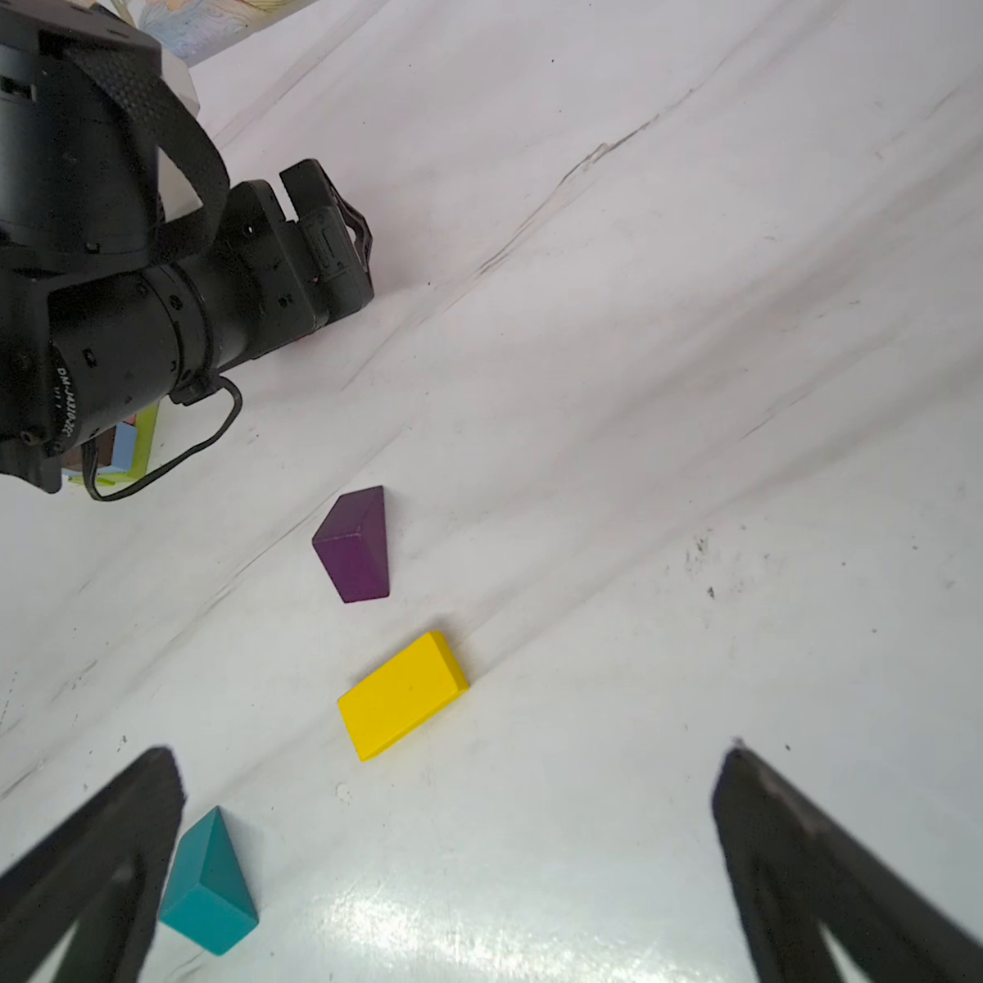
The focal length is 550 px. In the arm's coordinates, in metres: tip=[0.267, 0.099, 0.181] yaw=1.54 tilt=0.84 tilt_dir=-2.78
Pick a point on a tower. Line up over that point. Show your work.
Tower: pixel (128, 447)
Spot straight below the gripper: (587, 695)
Offset right in the image: about -0.290 m
Offset up in the image: about 0.141 m
Image right, in the arm's axes = (cos(yaw), sin(yaw)) = (cos(1.54), sin(1.54)) = (0.031, 1.000)
Image up, in the arm's axes = (-sin(yaw), cos(yaw)) = (-1.000, 0.031)
Move = offset right * image right + offset up * image up = -0.290 * (0.031, 1.000) + 0.141 * (-1.000, 0.031) = (-0.150, -0.286) m
Target = tip + move = (0.267, 0.099) + (-0.150, -0.286) = (0.117, -0.187) m
Distance to move = sqrt((-0.150)^2 + (-0.286)^2) = 0.323 m
Lined up to begin with (within 0.02 m)? 0.323 >= 0.02, so no
